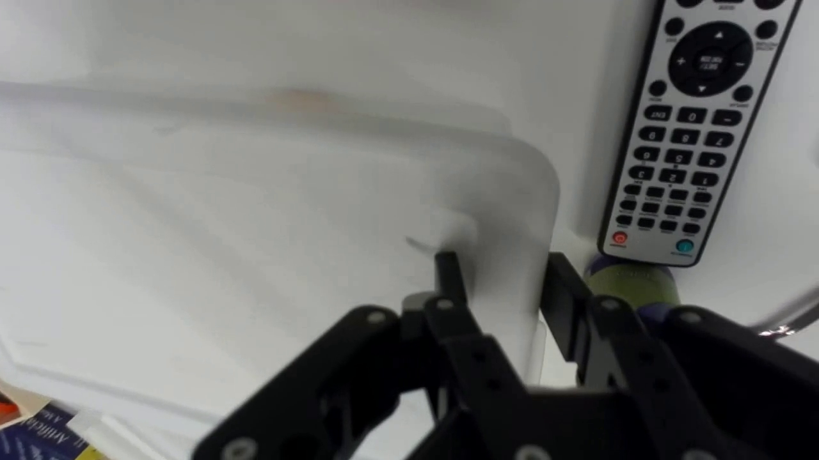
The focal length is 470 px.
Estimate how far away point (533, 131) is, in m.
0.250
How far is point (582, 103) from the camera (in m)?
0.236
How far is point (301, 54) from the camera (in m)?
0.264
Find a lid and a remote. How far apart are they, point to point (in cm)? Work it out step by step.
Lid: pixel (256, 223), depth ≈ 17.9 cm
Remote: pixel (697, 128), depth ≈ 21.4 cm
Gap in the image plane ≈ 19.4 cm
Depth gap = 21.4 − 17.9 = 3.5 cm
Distance = √(gap in the image plane² + depth gap²) = √(19.4² + 3.5²) = 19.7 cm
